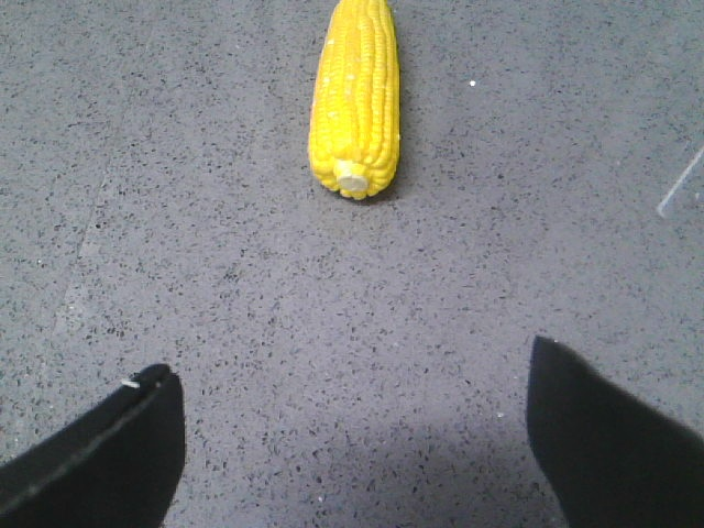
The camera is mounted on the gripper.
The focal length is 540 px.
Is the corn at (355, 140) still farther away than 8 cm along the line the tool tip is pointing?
yes
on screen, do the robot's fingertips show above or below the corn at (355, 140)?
below
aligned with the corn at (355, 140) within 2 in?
yes
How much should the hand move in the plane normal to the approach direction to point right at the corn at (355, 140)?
0.1 cm to the left, 2.6 cm up
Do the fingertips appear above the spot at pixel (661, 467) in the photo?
yes
